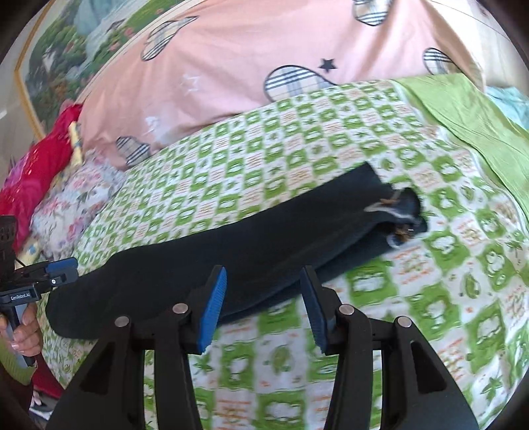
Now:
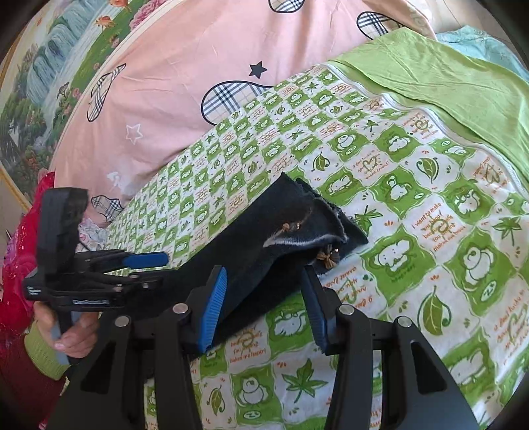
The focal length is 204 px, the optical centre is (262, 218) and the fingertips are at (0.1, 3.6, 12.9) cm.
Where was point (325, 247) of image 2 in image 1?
[402, 226]
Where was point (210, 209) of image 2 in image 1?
[264, 176]
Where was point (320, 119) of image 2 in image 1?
[384, 129]
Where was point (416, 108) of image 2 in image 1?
[463, 147]
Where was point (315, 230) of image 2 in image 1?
[404, 209]
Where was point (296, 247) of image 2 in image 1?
[393, 217]
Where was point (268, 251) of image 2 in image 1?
[369, 216]
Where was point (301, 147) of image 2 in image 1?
[369, 146]
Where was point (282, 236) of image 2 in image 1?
[384, 206]
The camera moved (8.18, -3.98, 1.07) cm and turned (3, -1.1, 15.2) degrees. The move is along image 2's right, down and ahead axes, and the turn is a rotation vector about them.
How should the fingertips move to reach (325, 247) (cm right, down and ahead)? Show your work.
In image 1: (402, 226)
Lens distortion: too large to triangulate
Depth ≈ 13.3 cm
Right of the camera ≈ 4.3 cm
Down from the camera ≈ 2.0 cm
From the fingertips = (right, down, depth) - fingertips = (4.3, 2.0, 13.3) - (0.1, 3.6, 12.9) = (4.2, -1.6, 0.4) cm
If I closed now, would that point be between the fingertips? maybe
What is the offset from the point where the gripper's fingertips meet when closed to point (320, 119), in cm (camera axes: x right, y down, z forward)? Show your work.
In image 1: (384, 129)
Lens distortion: too large to triangulate
Depth ≈ 27.1 cm
Right of the camera ≈ 8.8 cm
Down from the camera ≈ -14.9 cm
From the fingertips = (right, down, depth) - fingertips = (8.8, -14.9, 27.1) - (0.1, 3.6, 12.9) = (8.7, -18.5, 14.2) cm
If I closed now, would that point be between the fingertips? no
